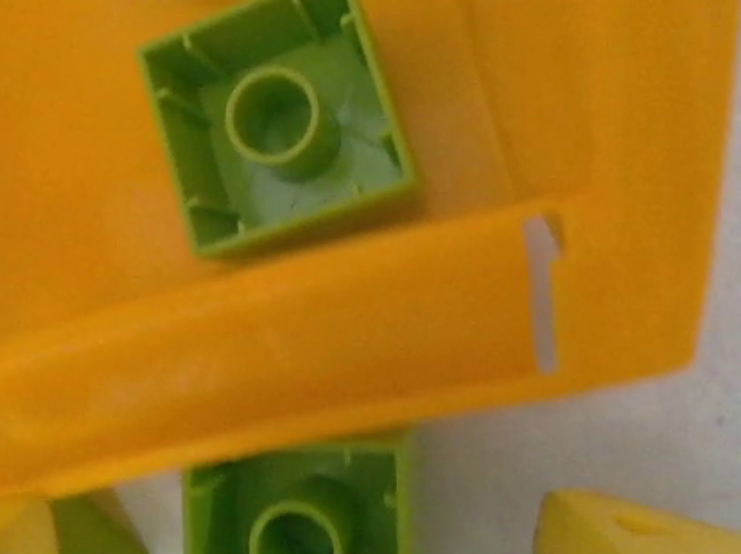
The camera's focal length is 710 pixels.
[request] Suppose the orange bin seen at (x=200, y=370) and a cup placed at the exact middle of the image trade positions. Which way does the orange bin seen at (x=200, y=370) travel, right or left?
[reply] right
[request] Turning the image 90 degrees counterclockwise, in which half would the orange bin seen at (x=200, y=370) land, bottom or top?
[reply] bottom
